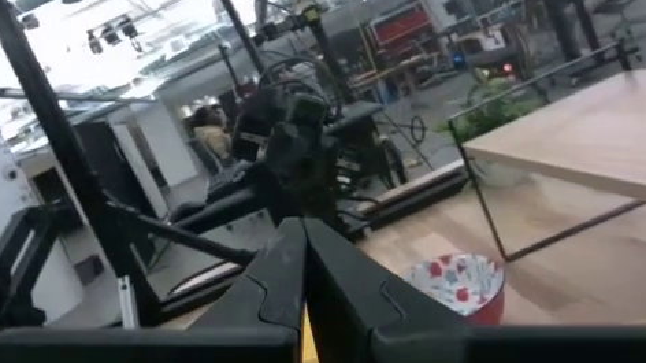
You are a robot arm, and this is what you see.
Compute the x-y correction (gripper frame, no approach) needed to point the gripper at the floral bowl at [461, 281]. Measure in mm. The gripper should go 198mm right and 224mm down.
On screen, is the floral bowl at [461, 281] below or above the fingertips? In the shot, the floral bowl at [461, 281] is below the fingertips.
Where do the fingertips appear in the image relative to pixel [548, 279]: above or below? In the image, the fingertips are above pixel [548, 279].
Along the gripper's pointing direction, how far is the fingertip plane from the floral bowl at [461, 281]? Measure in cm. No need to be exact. Approximately 29cm.
